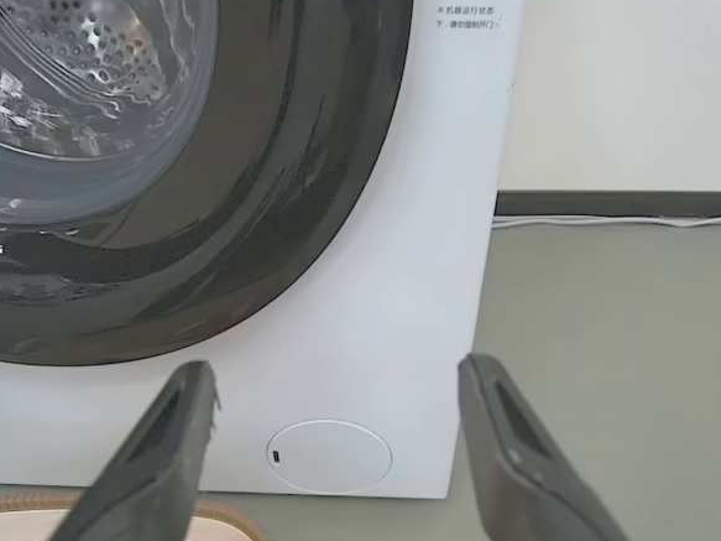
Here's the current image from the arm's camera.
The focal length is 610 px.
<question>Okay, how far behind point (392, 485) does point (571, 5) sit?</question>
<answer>5.8 in</answer>
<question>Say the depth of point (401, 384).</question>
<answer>18.6 in</answer>
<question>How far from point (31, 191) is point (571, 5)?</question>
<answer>24.2 in</answer>
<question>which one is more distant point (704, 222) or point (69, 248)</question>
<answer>Point (704, 222)</answer>
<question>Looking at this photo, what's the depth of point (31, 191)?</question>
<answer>15.2 in</answer>
